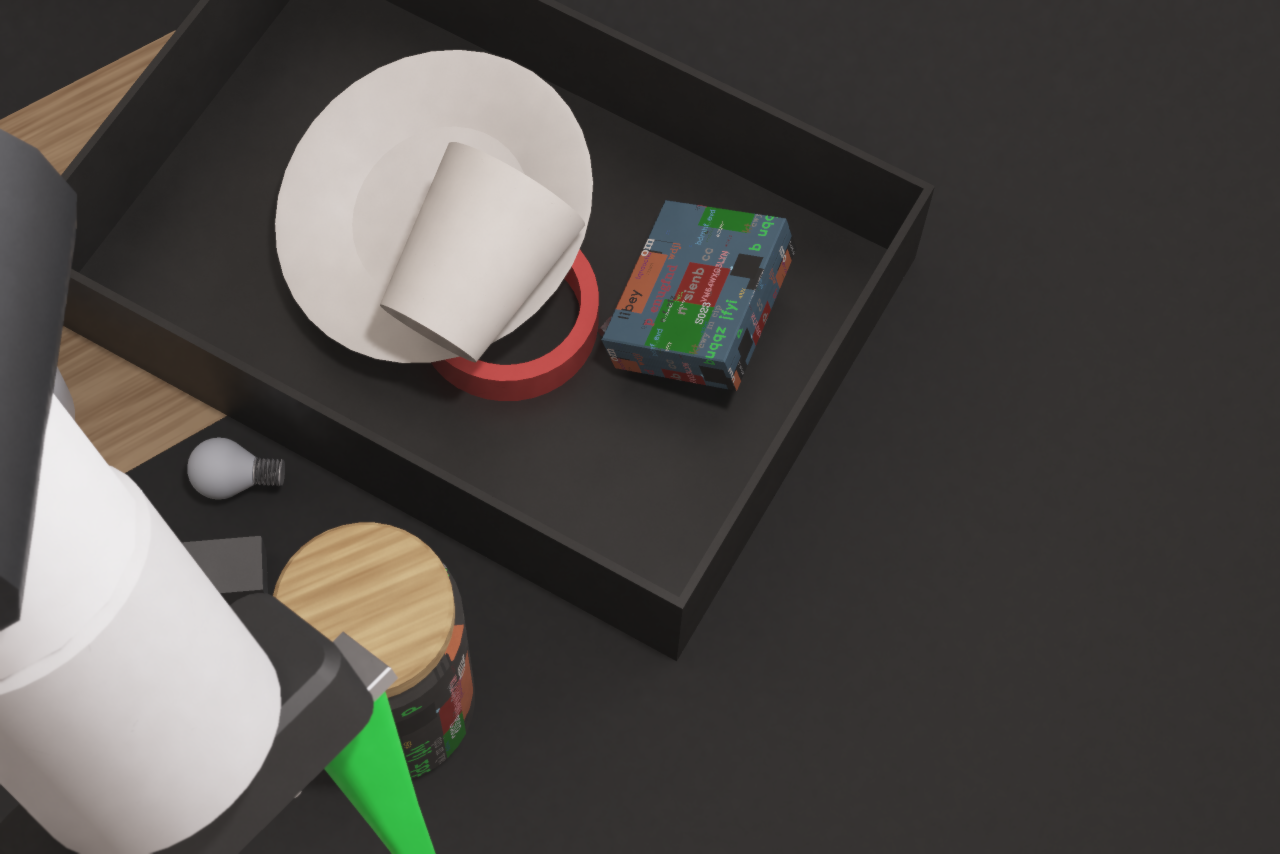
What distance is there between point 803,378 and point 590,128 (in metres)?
0.187

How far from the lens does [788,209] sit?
119.2 cm

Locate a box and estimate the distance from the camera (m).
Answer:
(700,294), 1.113 m

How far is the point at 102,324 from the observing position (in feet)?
3.674

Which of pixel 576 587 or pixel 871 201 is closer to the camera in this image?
pixel 576 587

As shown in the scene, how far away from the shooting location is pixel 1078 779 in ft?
3.503

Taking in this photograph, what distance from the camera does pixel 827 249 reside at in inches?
46.53

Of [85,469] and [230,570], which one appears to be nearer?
[85,469]

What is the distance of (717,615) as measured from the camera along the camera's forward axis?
1.098 meters

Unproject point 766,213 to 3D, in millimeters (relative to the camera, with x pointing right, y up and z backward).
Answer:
(68, 114, -1190)

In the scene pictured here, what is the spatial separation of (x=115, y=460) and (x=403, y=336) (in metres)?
0.160

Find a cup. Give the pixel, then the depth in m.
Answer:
(476, 251), 1.048 m

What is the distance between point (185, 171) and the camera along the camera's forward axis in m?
1.194

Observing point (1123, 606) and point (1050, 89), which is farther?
point (1050, 89)

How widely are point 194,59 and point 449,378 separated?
8.63 inches

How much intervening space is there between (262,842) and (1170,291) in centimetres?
54.8

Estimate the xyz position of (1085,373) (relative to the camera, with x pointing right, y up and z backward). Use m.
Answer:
(0.232, 0.028, -1.158)

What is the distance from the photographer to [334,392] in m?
1.141

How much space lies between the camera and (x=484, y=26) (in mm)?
1209
